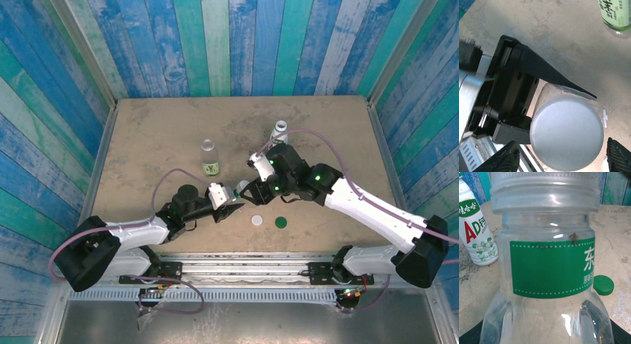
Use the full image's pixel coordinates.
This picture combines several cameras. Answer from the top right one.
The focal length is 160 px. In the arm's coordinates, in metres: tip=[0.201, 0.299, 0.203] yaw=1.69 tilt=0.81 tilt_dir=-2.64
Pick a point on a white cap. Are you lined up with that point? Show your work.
White cap: pixel (566, 132)
Where the gripper would land if it went straight down: (562, 148)
Offset right in the picture ~ 0.007 m
Offset up in the picture ~ 0.009 m
Picture right, in the arm's axes = (cos(yaw), sin(yaw)) = (cos(1.69), sin(1.69)) = (-0.119, 0.993)
Picture up, in the arm's axes = (-sin(yaw), cos(yaw)) = (-0.993, -0.119)
Move = offset right * picture right + offset up * picture up = 0.007 * (-0.119, 0.993) + 0.009 * (-0.993, -0.119) = (-0.010, 0.006) m
Goal = tip + move = (0.201, 0.299) + (-0.010, 0.006) = (0.191, 0.305) m
Length of the move = sqrt((-0.010)**2 + 0.006**2) = 0.012 m
Lined up (within 0.02 m)? 0.012 < 0.02, so yes
